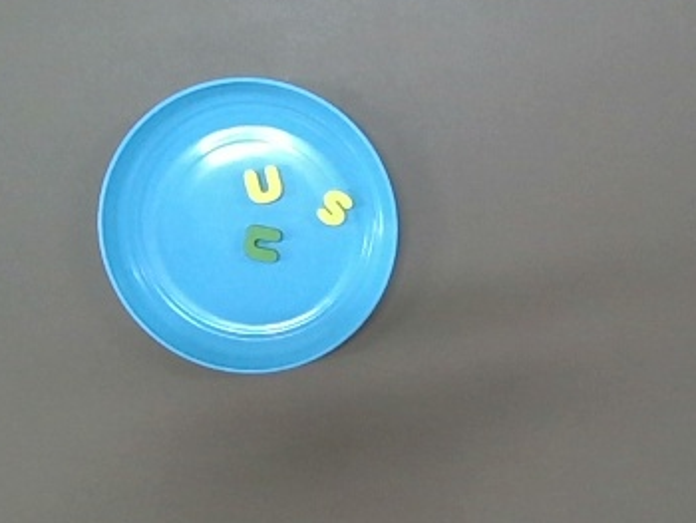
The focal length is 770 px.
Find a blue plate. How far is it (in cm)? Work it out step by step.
Pixel: (249, 205)
Opposite edges: (142, 120), (353, 331)
Span in the image = sqrt((353 - 142)^2 + (331 - 120)^2) = 298 px
Physical span ≈ 19.7 cm
Distance = focal length * physical span / span in the image = 770 * 19.7 / 298 = 50.9 cm
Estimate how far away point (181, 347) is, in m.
0.526
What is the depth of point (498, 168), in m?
0.537
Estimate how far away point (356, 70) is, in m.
0.522
